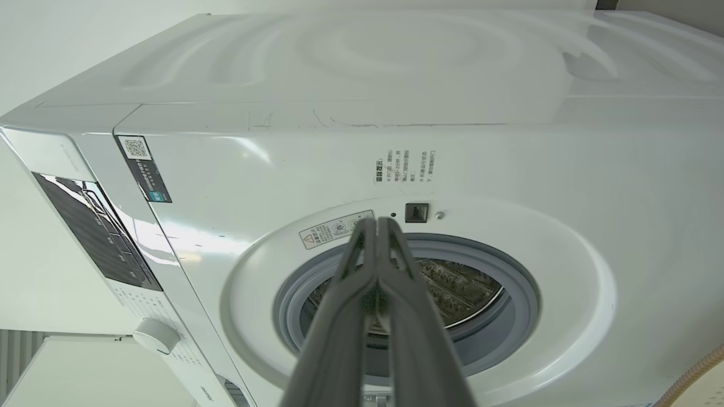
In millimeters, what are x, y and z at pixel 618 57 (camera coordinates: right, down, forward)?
(315, -180, 410)

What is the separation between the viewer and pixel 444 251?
36.9 centimetres

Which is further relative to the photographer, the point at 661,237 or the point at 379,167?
the point at 661,237

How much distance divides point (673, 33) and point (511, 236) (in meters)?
0.48

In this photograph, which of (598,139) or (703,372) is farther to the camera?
(703,372)

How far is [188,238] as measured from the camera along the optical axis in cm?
34.6

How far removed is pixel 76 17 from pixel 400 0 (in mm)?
724

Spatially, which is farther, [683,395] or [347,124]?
[683,395]

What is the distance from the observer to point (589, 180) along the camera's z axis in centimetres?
28.8

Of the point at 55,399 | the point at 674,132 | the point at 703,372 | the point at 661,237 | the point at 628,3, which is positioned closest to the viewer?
the point at 674,132

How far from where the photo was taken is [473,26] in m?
0.56

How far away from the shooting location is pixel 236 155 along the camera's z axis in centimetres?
28.4

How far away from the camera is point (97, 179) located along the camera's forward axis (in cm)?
30.9

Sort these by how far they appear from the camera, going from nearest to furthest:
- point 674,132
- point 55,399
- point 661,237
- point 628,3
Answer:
point 674,132 → point 661,237 → point 628,3 → point 55,399

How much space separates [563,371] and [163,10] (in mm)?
1039

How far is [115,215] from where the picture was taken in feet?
1.10

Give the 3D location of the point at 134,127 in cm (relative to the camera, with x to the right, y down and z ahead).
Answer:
(-18.2, -6.1, 28.0)

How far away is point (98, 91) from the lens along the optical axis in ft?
1.14

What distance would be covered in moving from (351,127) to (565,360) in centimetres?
48.4

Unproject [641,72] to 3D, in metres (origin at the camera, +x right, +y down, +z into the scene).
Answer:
(0.301, -0.141, 0.357)

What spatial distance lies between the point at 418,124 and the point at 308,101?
10.3cm

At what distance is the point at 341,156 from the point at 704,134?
0.29m

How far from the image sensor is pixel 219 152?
0.928 ft
